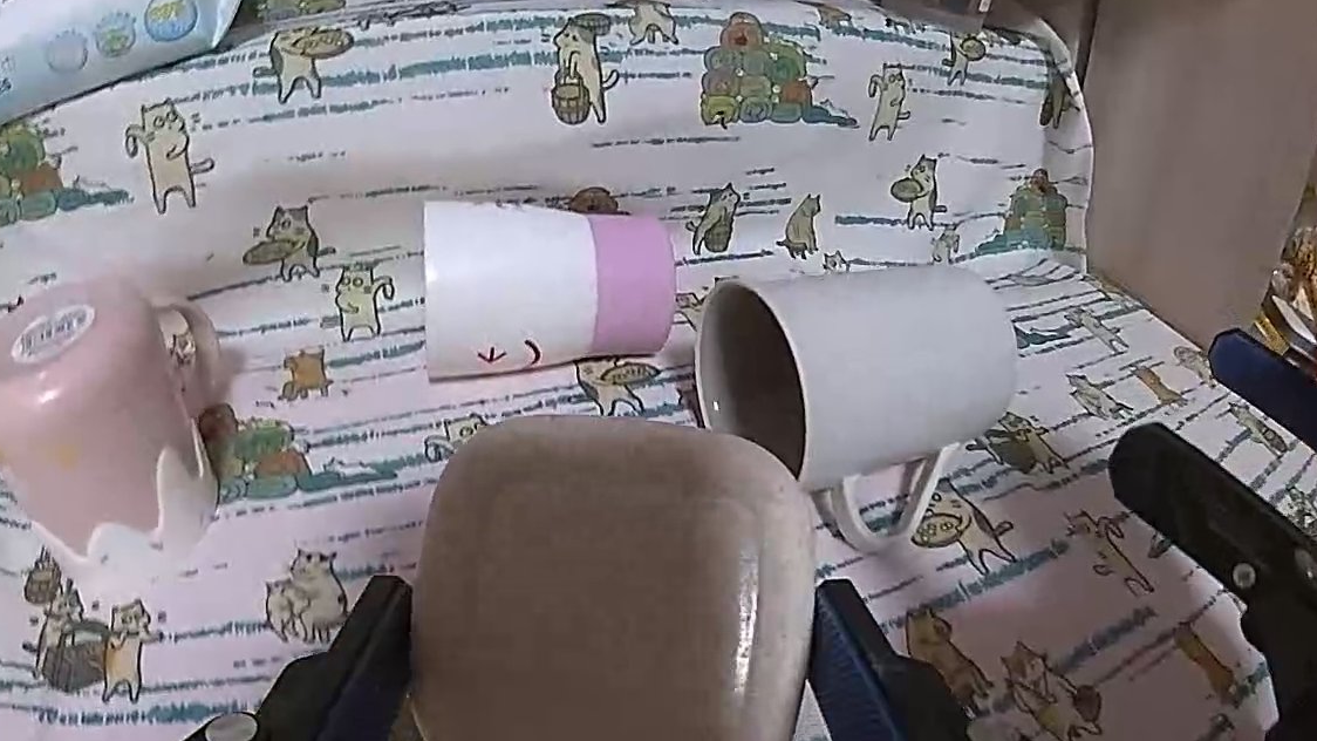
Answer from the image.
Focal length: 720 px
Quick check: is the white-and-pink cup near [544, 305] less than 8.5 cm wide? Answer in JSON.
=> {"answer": true}
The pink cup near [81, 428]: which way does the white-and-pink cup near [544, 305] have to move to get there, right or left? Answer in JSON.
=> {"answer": "left"}
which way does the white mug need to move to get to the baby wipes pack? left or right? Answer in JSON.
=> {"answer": "left"}
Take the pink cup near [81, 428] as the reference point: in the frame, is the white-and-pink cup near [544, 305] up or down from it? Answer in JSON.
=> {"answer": "up"}
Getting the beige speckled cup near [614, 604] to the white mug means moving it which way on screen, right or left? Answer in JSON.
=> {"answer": "right"}
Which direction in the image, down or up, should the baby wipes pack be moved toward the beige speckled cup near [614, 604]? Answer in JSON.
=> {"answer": "down"}
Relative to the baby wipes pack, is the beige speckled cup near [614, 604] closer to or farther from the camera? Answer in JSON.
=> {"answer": "closer"}
